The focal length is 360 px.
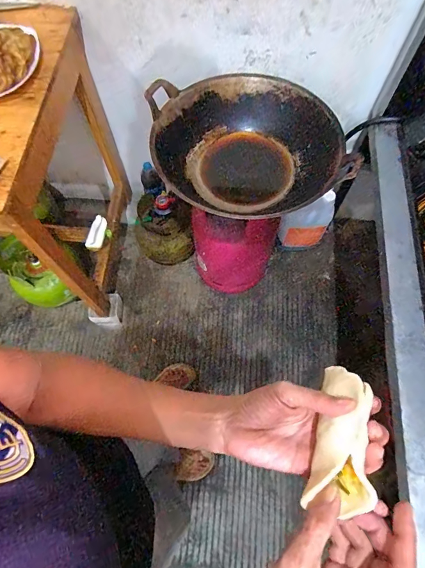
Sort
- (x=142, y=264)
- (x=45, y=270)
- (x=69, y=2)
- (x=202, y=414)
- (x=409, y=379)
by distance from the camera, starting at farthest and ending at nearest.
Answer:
(x=142, y=264) → (x=45, y=270) → (x=69, y=2) → (x=409, y=379) → (x=202, y=414)

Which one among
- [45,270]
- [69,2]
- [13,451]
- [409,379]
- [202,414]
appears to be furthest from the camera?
[45,270]

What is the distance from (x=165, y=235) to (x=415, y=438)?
997mm

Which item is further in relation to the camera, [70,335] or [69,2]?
[70,335]

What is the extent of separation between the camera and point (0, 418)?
0.202 m

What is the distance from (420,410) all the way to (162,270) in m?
1.012

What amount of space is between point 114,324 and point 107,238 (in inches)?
13.39

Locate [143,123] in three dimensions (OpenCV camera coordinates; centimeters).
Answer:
(-23.6, -55.0, 122.3)

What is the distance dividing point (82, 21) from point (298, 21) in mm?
531

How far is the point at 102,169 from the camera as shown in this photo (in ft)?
4.426

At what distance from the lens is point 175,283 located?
146.3 centimetres

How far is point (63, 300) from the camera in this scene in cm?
133.6

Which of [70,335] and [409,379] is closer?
[409,379]

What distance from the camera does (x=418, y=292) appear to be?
0.807 m

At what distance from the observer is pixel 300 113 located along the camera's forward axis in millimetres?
966

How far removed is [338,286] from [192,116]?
87.9cm

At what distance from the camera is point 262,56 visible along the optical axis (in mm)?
910

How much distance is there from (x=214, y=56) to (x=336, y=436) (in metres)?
0.965

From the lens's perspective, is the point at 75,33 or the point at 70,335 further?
the point at 70,335

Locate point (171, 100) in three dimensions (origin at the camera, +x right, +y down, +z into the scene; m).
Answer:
(-0.104, -0.468, 0.912)

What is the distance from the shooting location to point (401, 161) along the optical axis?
924mm

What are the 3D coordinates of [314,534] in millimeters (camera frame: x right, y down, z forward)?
(71, 175, 249)

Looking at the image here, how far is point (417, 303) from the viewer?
80.1 cm
